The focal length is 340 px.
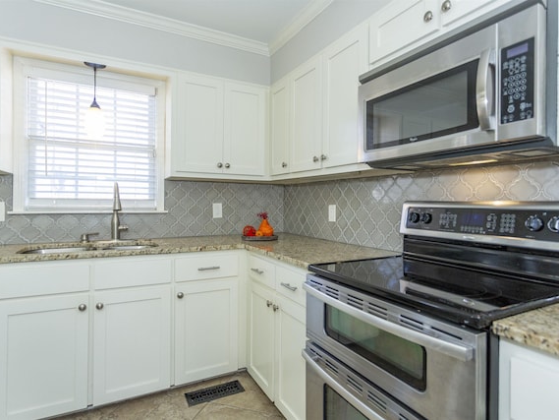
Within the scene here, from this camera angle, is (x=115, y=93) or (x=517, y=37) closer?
(x=517, y=37)

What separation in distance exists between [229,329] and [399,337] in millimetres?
1440

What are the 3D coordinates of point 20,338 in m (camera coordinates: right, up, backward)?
(-1.30, -0.65, -1.74)

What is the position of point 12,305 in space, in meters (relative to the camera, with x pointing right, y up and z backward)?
(-1.32, -0.47, -1.72)

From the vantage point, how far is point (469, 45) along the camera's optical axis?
1096 mm

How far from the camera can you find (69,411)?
184cm

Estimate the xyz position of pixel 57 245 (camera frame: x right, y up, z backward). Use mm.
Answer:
(-1386, -221, -2168)

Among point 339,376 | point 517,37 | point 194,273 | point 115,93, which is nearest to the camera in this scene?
point 517,37

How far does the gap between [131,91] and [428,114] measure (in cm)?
214

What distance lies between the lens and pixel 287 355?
1720 millimetres

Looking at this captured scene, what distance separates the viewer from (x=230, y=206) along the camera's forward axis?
9.21 ft

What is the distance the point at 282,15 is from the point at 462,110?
63.4 inches

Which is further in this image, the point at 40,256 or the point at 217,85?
the point at 217,85

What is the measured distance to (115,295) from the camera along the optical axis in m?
1.92

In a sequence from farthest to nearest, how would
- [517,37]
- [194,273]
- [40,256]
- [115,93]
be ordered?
[115,93], [194,273], [40,256], [517,37]

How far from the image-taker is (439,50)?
47.4 inches

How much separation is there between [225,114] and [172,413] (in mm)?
1942

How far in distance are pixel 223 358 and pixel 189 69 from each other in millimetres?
2010

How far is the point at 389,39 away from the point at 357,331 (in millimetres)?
1239

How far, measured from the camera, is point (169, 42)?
7.91 feet

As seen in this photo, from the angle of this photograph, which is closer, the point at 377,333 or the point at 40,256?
the point at 377,333

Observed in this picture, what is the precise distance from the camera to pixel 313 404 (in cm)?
143

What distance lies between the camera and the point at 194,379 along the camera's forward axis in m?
2.13
